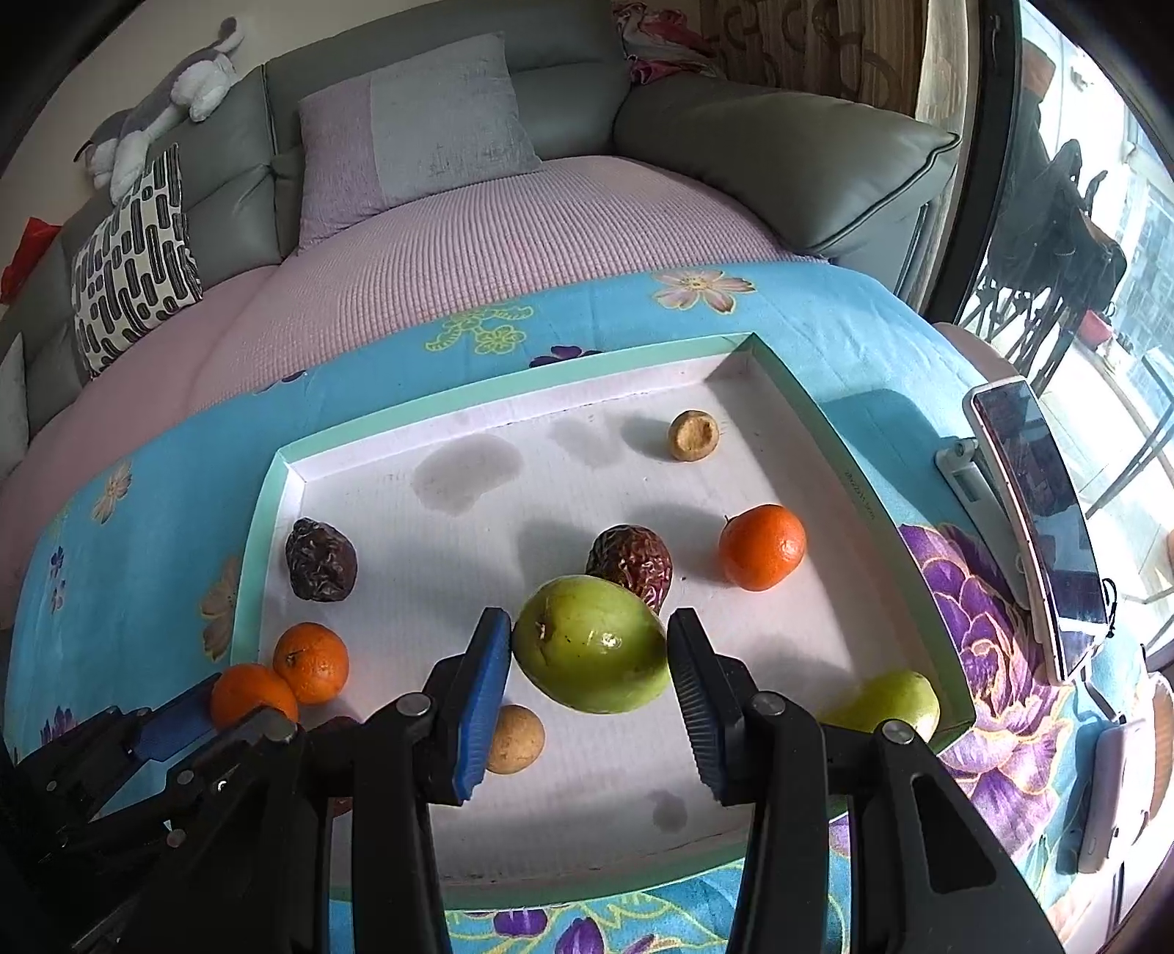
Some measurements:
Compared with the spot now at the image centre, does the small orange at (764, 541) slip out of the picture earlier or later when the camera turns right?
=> later
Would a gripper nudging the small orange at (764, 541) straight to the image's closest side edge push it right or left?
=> right
